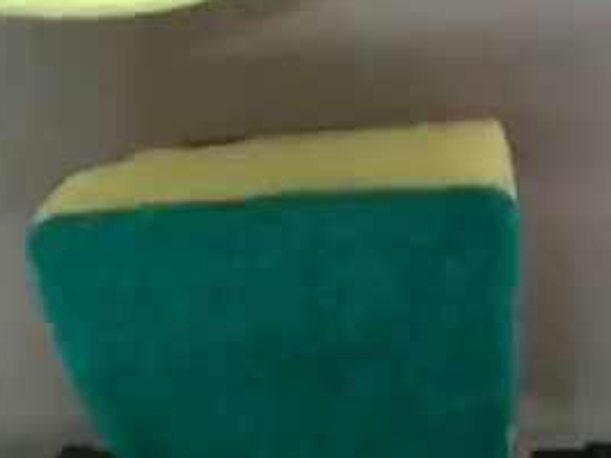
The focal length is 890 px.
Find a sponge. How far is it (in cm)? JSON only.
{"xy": [282, 312], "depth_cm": 11.7}
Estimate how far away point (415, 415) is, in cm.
12.3
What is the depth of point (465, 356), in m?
0.12
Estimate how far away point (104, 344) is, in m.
0.12
